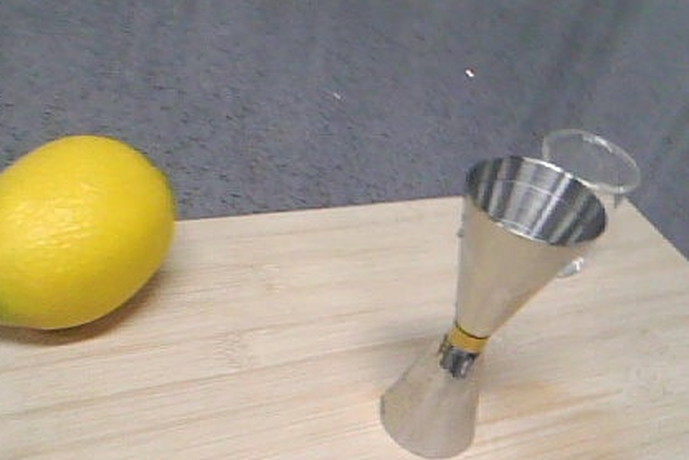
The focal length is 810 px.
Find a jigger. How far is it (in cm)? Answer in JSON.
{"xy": [532, 217], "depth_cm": 27.5}
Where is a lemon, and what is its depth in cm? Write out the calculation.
Pixel: (70, 229)
Opposite edges: (68, 136), (68, 326)
Size in pixels = 326 - 136 = 190 px
Actual size ≈ 7.1 cm
Depth = focal length · actual size / size in pixels = 810 · 7.1 / 190 = 30.3 cm
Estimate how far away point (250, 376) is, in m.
0.331
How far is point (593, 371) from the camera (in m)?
0.378
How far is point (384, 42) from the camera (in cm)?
61.8
